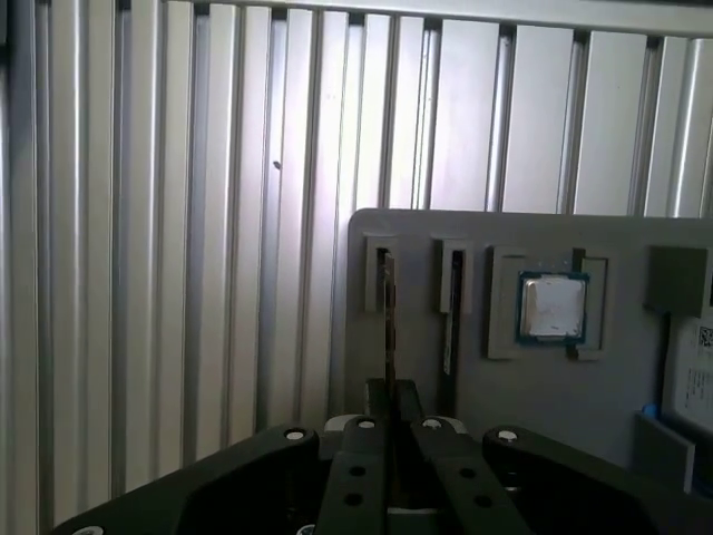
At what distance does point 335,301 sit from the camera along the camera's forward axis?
0.24 meters

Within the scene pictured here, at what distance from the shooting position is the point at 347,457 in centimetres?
9.5

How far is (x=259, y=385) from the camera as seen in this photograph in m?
0.24

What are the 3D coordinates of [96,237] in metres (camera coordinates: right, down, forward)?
(-0.139, -0.019, 0.233)

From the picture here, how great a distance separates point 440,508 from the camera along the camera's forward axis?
82mm

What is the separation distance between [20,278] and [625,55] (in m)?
0.34

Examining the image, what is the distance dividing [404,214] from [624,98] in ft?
0.43

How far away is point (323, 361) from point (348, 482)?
0.16m

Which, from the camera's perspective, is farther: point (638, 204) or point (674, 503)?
point (638, 204)

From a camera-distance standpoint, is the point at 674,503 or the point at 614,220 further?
the point at 614,220

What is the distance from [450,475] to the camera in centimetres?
8.5

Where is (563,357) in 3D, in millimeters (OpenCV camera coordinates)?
(110, 45, 234)

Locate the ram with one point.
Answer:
(389, 317)

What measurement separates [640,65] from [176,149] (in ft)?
0.81

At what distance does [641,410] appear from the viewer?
0.780ft

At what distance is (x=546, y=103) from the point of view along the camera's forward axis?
0.23 m

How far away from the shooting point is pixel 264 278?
0.24 m
